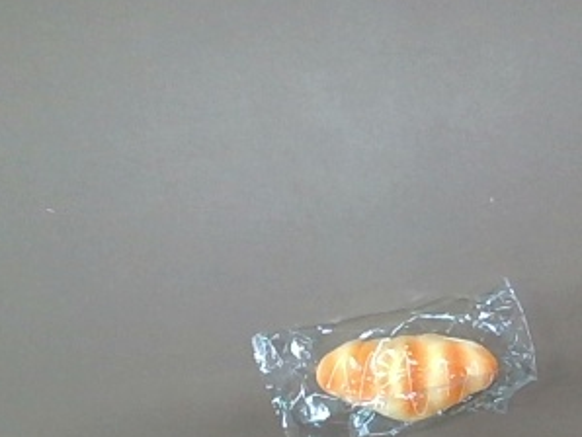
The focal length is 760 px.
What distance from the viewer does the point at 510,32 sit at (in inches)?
21.88

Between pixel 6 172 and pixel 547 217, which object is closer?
pixel 547 217

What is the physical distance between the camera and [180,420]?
1.905 ft

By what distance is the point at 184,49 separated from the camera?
1.905ft

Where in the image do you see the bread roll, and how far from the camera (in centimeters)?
[407,373], 53.8 centimeters

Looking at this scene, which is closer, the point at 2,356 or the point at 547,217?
the point at 547,217

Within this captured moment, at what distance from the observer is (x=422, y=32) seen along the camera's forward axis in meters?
0.56

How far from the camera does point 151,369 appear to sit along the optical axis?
58.3 cm

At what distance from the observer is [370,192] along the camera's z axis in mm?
566

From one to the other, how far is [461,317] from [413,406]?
0.08 metres

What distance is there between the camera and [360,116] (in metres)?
0.57

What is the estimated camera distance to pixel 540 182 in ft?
1.82

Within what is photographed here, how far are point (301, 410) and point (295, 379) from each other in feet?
0.08

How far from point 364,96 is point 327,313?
0.16 metres

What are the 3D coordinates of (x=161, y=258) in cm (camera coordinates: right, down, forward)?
(-9.6, 3.1, 58.3)

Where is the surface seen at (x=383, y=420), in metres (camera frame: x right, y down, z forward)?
(0.070, 0.153, 0.558)

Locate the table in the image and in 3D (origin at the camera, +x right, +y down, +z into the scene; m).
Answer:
(129, 102), at (-0.117, -0.085, 0.585)

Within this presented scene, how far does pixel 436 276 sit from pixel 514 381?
3.94 inches
